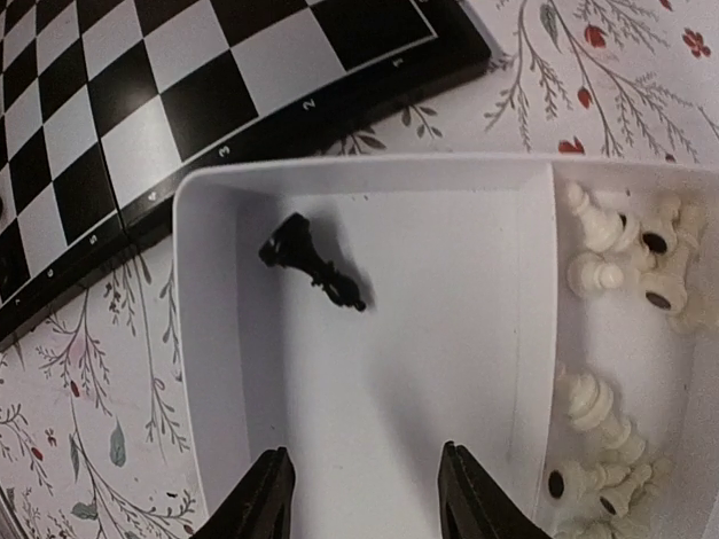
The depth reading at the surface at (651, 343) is 115 mm.
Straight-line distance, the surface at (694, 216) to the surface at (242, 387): 179 mm.
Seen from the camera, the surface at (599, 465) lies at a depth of 118 mm.
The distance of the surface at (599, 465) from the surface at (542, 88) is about 143 mm.
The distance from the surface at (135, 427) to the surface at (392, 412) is 114 mm.
